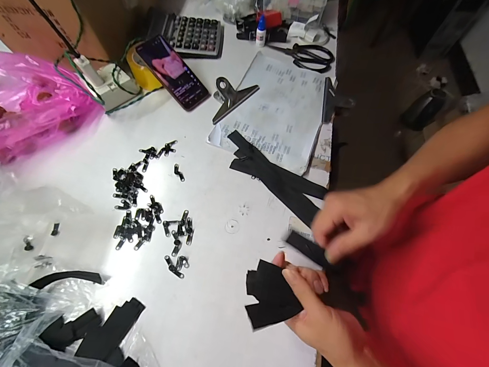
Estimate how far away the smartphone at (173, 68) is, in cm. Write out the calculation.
Opposite edges: (145, 40), (199, 105)
Actual size across the view: about 18.8 cm
Apparent size = sqrt((199 - 145)^2 + (105 - 40)^2) = 85 px
Focal length: about 230 px
Depth = focal length * actual size / apparent size = 230 * 18.8 / 85 = 50.9 cm
